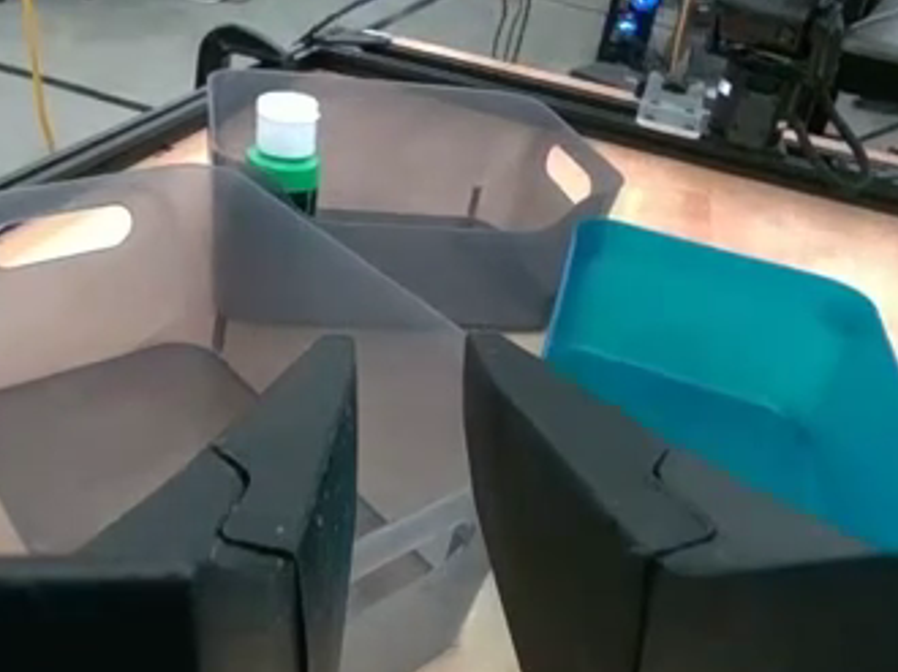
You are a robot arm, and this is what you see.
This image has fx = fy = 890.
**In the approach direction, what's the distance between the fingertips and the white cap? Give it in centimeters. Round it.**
Roughly 27 centimetres

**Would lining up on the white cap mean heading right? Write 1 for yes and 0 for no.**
0

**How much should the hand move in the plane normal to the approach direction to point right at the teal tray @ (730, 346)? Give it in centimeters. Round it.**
Right 18 centimetres / down 14 centimetres

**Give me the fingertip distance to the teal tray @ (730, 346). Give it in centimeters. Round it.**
Roughly 35 centimetres

